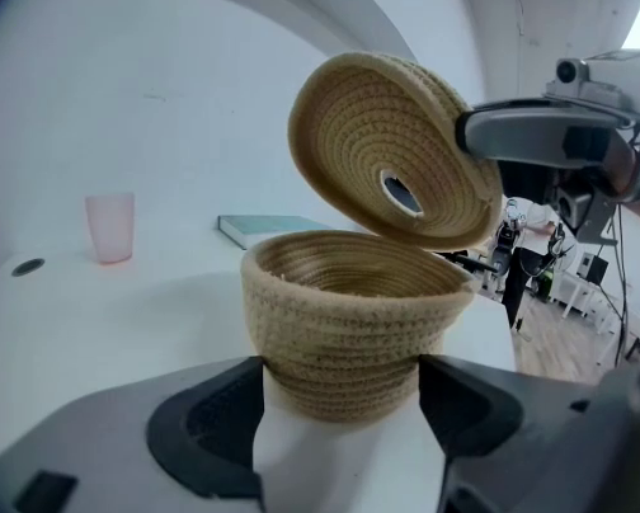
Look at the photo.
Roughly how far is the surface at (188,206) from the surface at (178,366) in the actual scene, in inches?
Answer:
It's about 15.3 in.
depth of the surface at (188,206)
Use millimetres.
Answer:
That's 398 mm.
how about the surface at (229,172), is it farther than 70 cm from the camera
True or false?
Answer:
false
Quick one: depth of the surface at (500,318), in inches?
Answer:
About 9.4 in.
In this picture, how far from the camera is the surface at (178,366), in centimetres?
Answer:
Roughly 12.5 cm.
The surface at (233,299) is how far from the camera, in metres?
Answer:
The camera is 0.220 m from the surface at (233,299).
